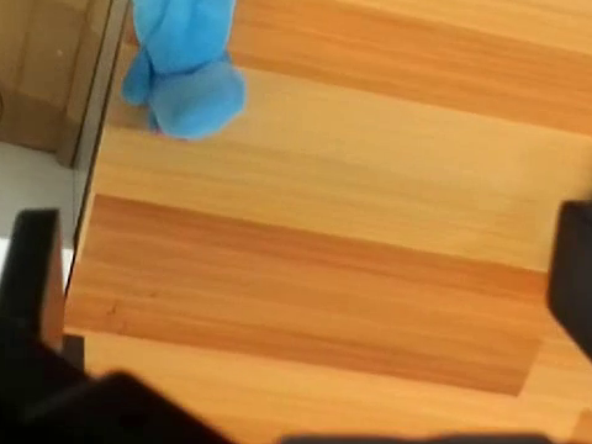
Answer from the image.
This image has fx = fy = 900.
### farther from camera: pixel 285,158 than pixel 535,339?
no

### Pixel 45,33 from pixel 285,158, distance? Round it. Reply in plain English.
Approximately 0.15 metres.

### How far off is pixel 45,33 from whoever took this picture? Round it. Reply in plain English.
The camera is 0.42 metres from pixel 45,33.

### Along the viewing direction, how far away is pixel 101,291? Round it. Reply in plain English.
The depth is 0.37 metres.

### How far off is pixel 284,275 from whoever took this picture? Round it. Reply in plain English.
Approximately 0.39 metres.

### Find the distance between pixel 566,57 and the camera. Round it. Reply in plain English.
Pixel 566,57 sits about 0.37 metres away.

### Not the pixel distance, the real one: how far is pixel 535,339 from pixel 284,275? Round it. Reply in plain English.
Just about 0.12 metres.

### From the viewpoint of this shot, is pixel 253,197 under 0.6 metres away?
yes

